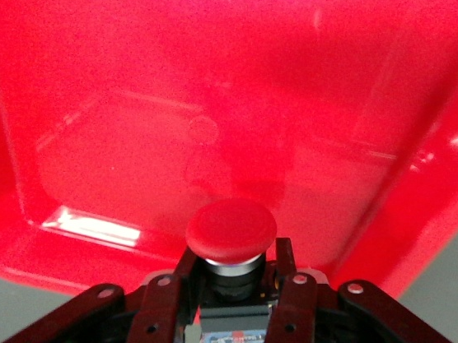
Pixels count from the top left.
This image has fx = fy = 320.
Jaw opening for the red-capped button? Around 4 cm, I'd say.
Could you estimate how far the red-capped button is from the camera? I'd estimate 13 cm.
